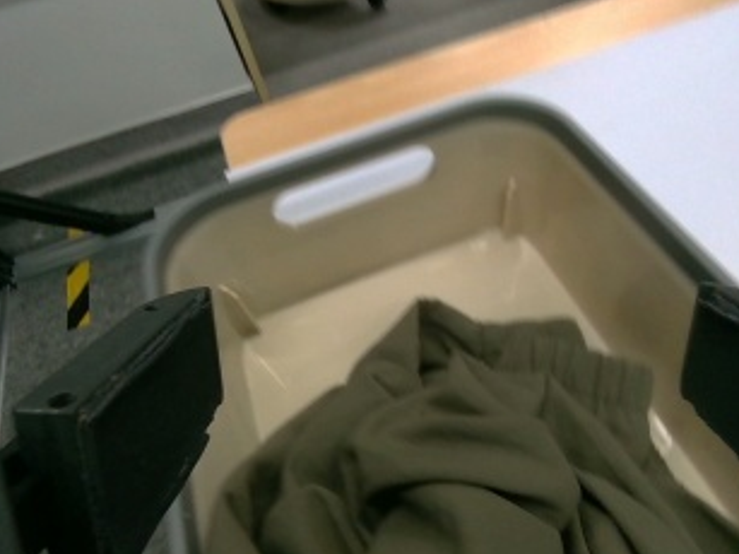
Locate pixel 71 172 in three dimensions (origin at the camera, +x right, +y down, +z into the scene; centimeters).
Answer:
(-80.9, -28.5, 145.4)

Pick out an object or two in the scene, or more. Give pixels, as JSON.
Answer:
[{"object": "bin", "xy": [355, 186]}, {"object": "garment", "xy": [463, 470]}]

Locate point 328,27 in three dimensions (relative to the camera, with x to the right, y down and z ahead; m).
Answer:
(-0.130, -0.807, 1.695)

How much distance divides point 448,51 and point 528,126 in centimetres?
25.4

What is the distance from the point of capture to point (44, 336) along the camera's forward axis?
117.3 cm

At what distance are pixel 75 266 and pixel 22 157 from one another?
0.37 m

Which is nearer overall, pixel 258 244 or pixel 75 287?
pixel 258 244

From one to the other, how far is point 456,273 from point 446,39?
57.37 inches

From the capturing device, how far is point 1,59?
1.21 metres

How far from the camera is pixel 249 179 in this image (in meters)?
0.24

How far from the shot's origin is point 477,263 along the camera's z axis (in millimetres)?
295

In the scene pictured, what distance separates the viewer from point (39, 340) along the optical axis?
116.9cm

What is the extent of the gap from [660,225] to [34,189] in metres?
1.59

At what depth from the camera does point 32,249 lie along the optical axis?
52.44 inches

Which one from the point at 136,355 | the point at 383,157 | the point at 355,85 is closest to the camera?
the point at 136,355

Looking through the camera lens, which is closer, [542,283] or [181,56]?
[542,283]

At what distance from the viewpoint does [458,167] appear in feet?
0.87

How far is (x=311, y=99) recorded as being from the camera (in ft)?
1.48
